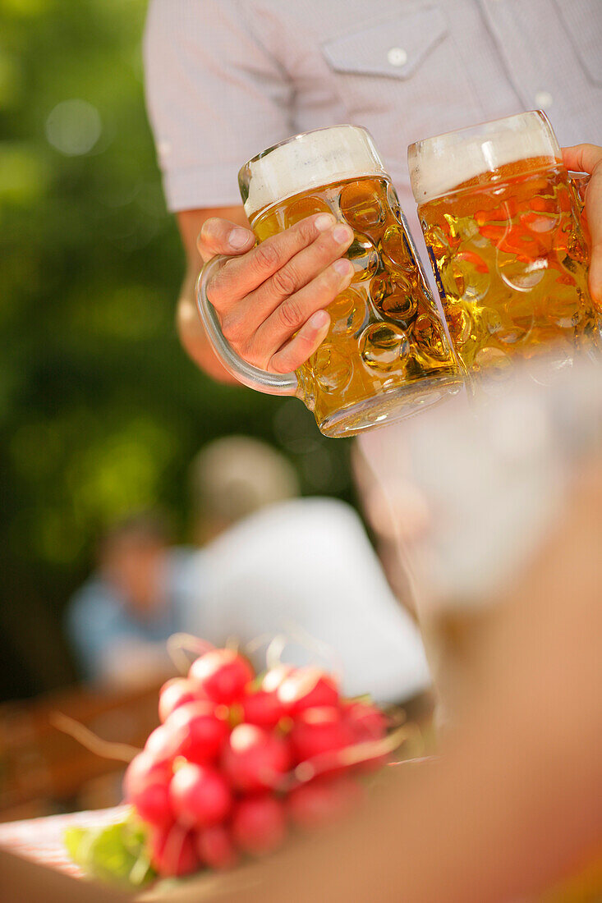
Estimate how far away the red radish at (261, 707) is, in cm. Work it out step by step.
Opposite edges: (243, 710), (284, 710)
True size ≈ 5.0 cm
Size in pixels = 284 - 243 = 41 px
Focal length ≈ 850 px
Depth = focal length * true size / size in pixels = 850 * 5.0 / 41 = 103.7 cm
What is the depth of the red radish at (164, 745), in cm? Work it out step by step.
Opposite edges: (145, 743), (181, 743)
True size ≈ 4.4 cm
Size in pixels = 181 - 145 = 36 px
Depth = focal length * true size / size in pixels = 850 * 4.4 / 36 = 103.9 cm
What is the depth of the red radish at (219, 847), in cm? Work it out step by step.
Opposite edges: (216, 825), (216, 869)
True size ≈ 4.9 cm
Size in pixels = 869 - 825 = 44 px
Depth = focal length * true size / size in pixels = 850 * 4.9 / 44 = 94.7 cm
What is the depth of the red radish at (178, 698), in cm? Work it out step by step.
Opposite edges: (158, 713), (196, 688)
True size ≈ 6.0 cm
Size in pixels = sqrt((196 - 158)^2 + (713 - 688)^2) = 45 px
Depth = focal length * true size / size in pixels = 850 * 6.0 / 45 = 113.3 cm
